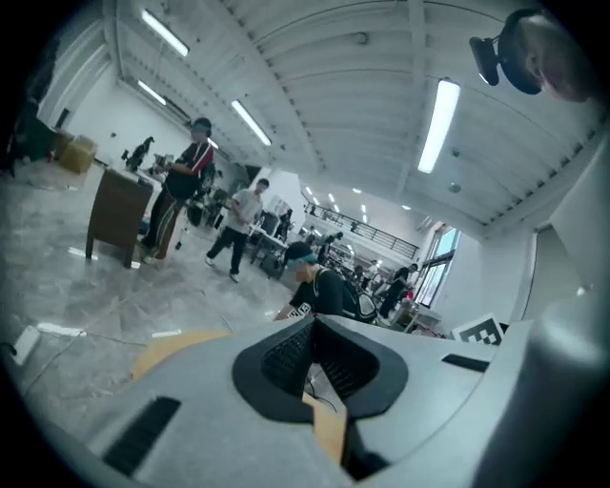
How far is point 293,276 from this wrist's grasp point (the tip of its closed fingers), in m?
3.126

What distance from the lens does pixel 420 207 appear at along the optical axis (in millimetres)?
2361

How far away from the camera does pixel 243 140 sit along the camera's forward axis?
3.678m

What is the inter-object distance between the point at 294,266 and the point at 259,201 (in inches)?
61.22

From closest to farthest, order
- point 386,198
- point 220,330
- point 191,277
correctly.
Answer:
point 220,330 < point 191,277 < point 386,198

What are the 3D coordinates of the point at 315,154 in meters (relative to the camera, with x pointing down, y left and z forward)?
(-2.051, -0.131, 2.981)

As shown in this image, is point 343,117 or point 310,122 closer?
point 343,117

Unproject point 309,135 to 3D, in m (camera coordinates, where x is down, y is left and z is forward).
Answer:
(-2.186, 0.000, 2.492)

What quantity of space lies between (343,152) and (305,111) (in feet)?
3.498

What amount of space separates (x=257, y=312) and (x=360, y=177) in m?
3.263

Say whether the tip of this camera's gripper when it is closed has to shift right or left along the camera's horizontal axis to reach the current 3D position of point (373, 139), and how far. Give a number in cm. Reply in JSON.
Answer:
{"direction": "right", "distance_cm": 99.6}

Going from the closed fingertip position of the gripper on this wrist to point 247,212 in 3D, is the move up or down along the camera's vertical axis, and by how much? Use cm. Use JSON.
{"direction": "up", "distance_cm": 53.2}

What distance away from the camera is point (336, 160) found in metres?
2.888

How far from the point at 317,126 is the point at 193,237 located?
10.587ft

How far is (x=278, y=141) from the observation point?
10.193ft

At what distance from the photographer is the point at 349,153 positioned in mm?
2479

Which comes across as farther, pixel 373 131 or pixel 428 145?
pixel 373 131

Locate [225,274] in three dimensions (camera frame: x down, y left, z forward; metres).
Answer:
(0.470, 1.326, 2.068)

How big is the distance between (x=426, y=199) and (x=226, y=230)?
11.834 feet

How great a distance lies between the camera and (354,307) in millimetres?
948

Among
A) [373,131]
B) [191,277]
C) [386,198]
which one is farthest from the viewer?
[386,198]

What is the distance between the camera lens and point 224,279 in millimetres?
1891

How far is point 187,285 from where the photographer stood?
1.254 meters

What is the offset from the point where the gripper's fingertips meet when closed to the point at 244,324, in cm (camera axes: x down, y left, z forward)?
(77.9, 67.9, 119.7)

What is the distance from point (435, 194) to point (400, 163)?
924 mm

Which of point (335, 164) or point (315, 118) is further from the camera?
point (335, 164)

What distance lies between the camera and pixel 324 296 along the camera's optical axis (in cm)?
83.8
